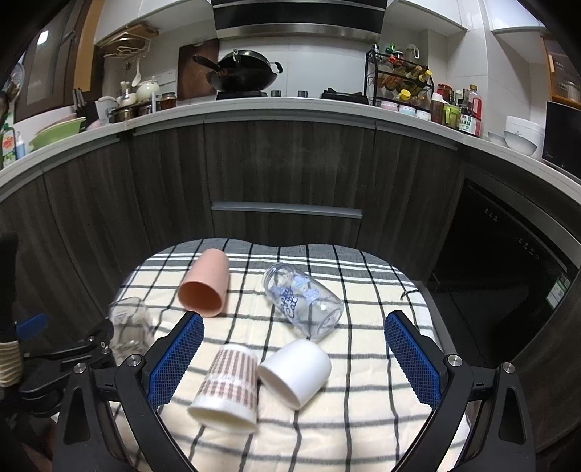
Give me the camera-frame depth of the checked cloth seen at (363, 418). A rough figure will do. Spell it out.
twenty centimetres
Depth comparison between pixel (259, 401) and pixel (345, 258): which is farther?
pixel (345, 258)
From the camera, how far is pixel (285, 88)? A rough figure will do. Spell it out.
one hundred three centimetres
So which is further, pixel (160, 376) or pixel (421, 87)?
pixel (421, 87)
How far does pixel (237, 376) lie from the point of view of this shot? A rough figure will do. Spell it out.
twenty centimetres
